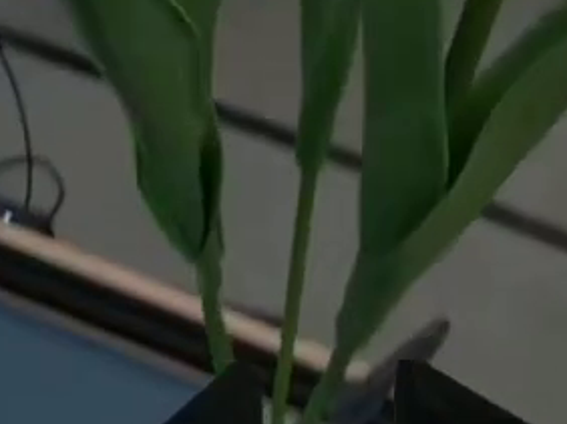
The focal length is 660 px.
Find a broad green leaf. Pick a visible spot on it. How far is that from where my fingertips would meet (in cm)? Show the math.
Where the fingertips would meet: pixel (334, 386), depth ≈ 10.9 cm
Broad green leaf: pixel (137, 33), depth ≈ 12.5 cm
Forward = object depth - fingertip depth = 12.5 - 10.9 = 1.6 cm
Right of the fingertips ≈ -3.6 cm
Down from the fingertips ≈ -6.5 cm
Total distance = √(forward² + right² + down²) = √(1.6² + (-3.6)² + (-6.5)²) = 7.6 cm
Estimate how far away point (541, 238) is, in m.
1.577
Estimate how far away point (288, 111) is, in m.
1.710
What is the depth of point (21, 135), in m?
1.539
